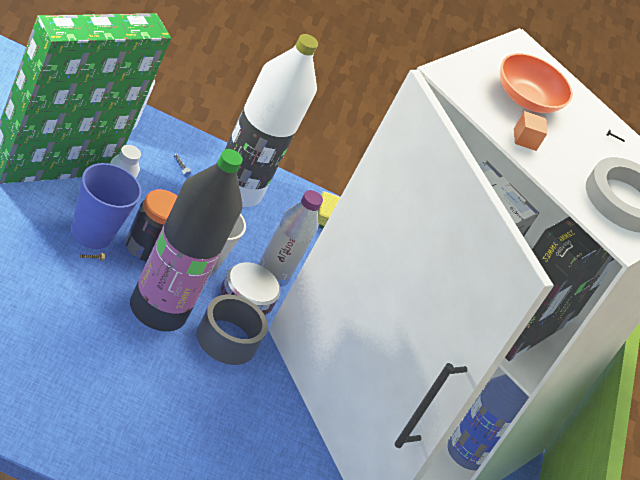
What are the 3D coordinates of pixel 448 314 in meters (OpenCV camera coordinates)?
(0.163, 0.095, 2.315)

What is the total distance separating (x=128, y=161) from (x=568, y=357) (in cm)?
73.8

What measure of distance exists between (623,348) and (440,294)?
0.377 meters

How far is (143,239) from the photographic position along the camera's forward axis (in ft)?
8.733

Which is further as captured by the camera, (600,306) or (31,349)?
(31,349)

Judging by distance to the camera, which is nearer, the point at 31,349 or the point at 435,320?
the point at 435,320

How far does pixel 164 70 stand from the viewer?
4261 millimetres

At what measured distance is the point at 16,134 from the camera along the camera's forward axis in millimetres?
2627

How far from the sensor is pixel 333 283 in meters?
2.536

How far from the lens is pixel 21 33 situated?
4.156 metres

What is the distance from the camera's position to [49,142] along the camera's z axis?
267.1 cm

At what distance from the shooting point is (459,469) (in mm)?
2637

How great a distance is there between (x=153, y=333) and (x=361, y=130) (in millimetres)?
1864

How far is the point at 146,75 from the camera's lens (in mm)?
2656

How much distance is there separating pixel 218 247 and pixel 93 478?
364 mm

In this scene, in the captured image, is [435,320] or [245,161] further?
[245,161]

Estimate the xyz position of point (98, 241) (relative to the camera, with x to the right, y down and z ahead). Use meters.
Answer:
(-0.323, 0.002, 2.659)
